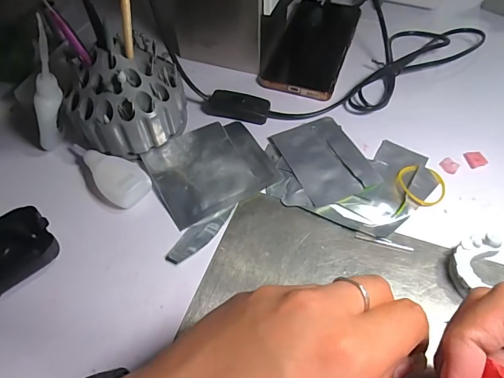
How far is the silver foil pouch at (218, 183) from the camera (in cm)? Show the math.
Edge pixels: (158, 194), (258, 144)
Actual size ≈ 10.0 cm
Size in the image = √((258 - 158)² + (194 - 144)²) = 112 px
Focal length ≈ 370 px
Distance = focal length · actual size / size in the image = 370 · 10.0 / 112 = 33.0 cm
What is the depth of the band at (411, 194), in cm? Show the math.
Edge pixels: (397, 185), (445, 185)
Actual size ≈ 4.1 cm
Size in the image = 445 - 397 = 48 px
Distance = focal length · actual size / size in the image = 370 · 4.1 / 48 = 31.6 cm
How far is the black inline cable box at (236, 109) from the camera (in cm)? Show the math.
Edge pixels: (205, 101), (268, 114)
Actual size ≈ 6.4 cm
Size in the image = √((268 - 205)² + (114 - 101)²) = 64 px
Distance = focal length · actual size / size in the image = 370 · 6.4 / 64 = 37.0 cm
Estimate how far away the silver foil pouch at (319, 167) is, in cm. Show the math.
Edge pixels: (301, 124), (350, 196)
Actual size ≈ 7.8 cm
Size in the image = √((350 - 301)² + (196 - 124)²) = 87 px
Distance = focal length · actual size / size in the image = 370 · 7.8 / 87 = 33.2 cm
